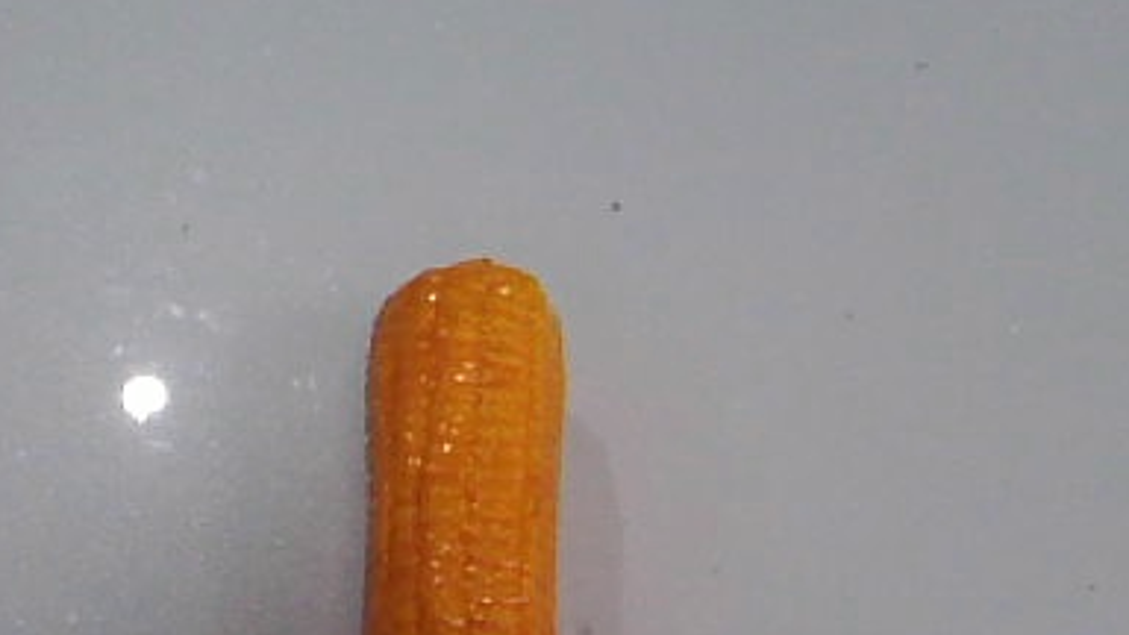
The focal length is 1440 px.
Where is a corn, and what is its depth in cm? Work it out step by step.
Pixel: (468, 574)
Edges: (367, 581), (558, 585)
Size in pixels = √((558 − 367)² + (585 − 581)²) = 191 px
Actual size ≈ 3.7 cm
Depth = focal length × actual size / size in pixels = 1440 × 3.7 / 191 = 27.9 cm
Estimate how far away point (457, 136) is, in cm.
39.1
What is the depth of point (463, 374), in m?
0.290
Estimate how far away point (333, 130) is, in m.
0.395
